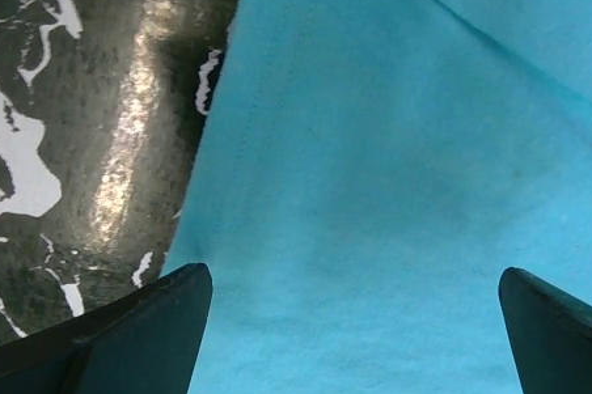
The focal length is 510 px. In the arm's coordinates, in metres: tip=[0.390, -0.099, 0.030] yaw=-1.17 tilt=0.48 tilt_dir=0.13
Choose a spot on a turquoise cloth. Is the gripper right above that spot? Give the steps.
Turquoise cloth: at (477, 87)
Where the gripper would land: (347, 255)
Gap right in the image ~ 0.037 m
Gap up in the image ~ 0.054 m
Image right, in the arm's axes = (cos(yaw), sin(yaw)) = (cos(-1.17), sin(-1.17)) = (0.390, -0.921)
Image up, in the arm's axes = (-sin(yaw), cos(yaw)) = (0.921, 0.390)
Move = gap right * image right + gap up * image up = 0.037 * (0.390, -0.921) + 0.054 * (0.921, 0.390) = (0.064, -0.013) m
Target = tip + move = (0.390, -0.099) + (0.064, -0.013) = (0.454, -0.112) m
Length of the move = sqrt(0.064**2 + (-0.013)**2) = 0.065 m
Lined up (within 0.02 m)? 0.065 >= 0.02, so no
